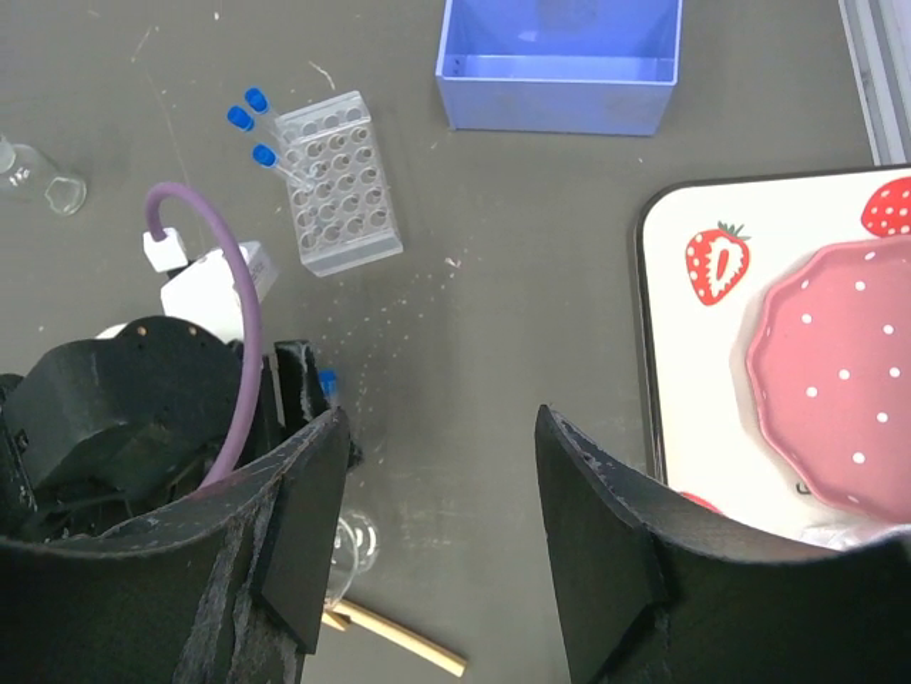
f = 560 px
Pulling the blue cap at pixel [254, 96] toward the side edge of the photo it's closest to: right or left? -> Left.
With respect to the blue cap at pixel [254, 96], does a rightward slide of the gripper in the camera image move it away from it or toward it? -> Away from it.
